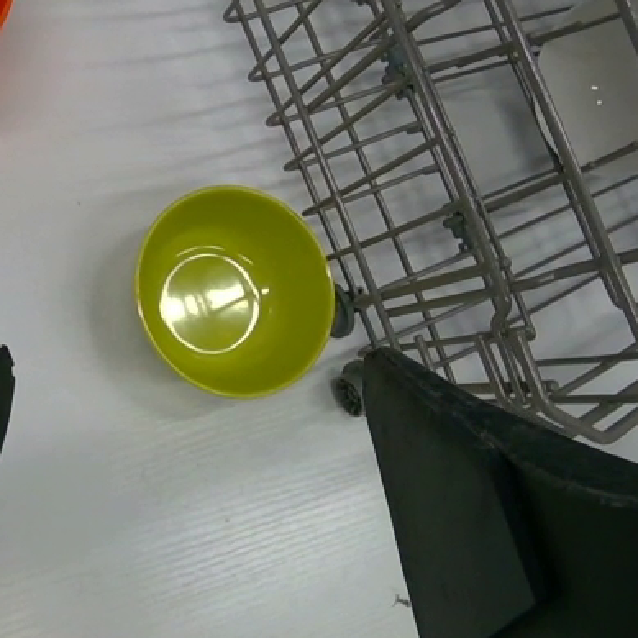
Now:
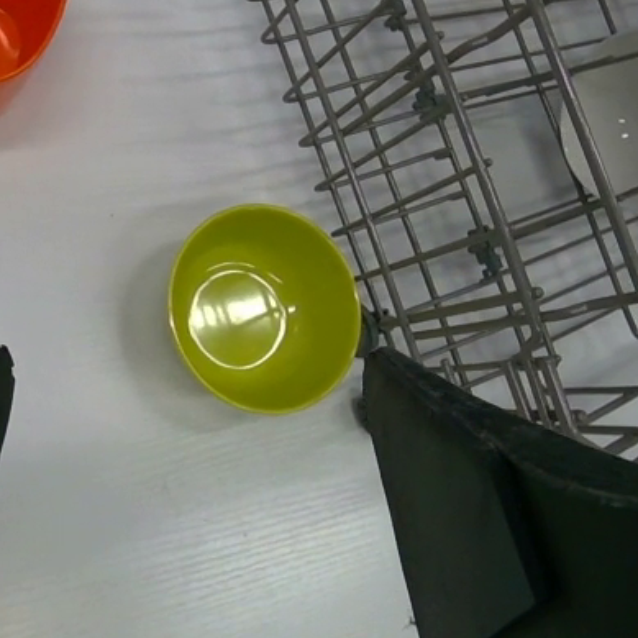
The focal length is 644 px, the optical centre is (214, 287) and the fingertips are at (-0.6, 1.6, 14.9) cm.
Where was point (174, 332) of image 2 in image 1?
[143, 319]
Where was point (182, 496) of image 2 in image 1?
[162, 484]
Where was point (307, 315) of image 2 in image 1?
[280, 296]
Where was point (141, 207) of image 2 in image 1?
[108, 194]
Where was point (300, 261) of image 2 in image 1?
[271, 242]
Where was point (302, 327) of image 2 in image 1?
[276, 308]
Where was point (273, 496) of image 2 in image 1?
[253, 480]
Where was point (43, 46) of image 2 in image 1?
out of view
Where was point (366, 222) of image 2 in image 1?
[335, 199]
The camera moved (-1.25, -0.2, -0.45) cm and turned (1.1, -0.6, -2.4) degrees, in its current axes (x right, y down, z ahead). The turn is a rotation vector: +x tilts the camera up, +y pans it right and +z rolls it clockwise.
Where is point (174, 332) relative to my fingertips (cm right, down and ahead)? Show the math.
In image 1: (143, 319)
Lens distortion: small
With the camera's turn undone = (143, 319) rotated by (-1.1, 0.6, 2.4) degrees = (148, 329)
Shift in x = 148 - 174 = -26 px
Pixels from centre = 148 - 214 = -66 px
Depth = (focal length × move right - pixels from centre × move ahead) / shift = (644 × (-1.25) - (-66) × (-0.45)) / (-26) = (-805 - 29.7) / (-26) = -834.7 / (-26) = 32.1 cm
Right of the camera = (x - centre x) × depth / focal length = (174 - 214) × 32.1 / 644 = -2.0 cm
Down from the camera = (y - centre y) × depth / focal length = (332 - 287) × 32.1 / 644 = 2.2 cm
Offset = (right, down, depth) - fingertips = (-2.0, 2.2, 32.1) - (-0.6, 1.6, 14.9) = (-1.4, 0.6, 17.2) cm
Between the fingers? no
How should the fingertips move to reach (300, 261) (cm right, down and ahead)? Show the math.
In image 1: (271, 242)
Lens distortion: small
With the camera's turn undone = (271, 242) rotated by (-1.1, 0.6, 2.4) degrees = (279, 257)
Shift in x = 279 - 300 = -21 px
Pixels from centre = 279 - 214 = 65 px
Depth = (focal length × move right - pixels from centre × move ahead) / shift = (644 × (-1.25) - 65 × (-0.45)) / (-21) = (-805 - (-29.25)) / (-21) = -775.75 / (-21) = 36.9 cm
Right of the camera = (x - centre x) × depth / focal length = (300 - 214) × 36.9 / 644 = 4.9 cm
Down from the camera = (y - centre y) × depth / focal length = (261 - 287) × 36.9 / 644 = -1.5 cm
Offset = (right, down, depth) - fingertips = (4.9, -1.5, 36.9) - (-0.6, 1.6, 14.9) = (5.5, -3.1, 22.0) cm
Between the fingers? no
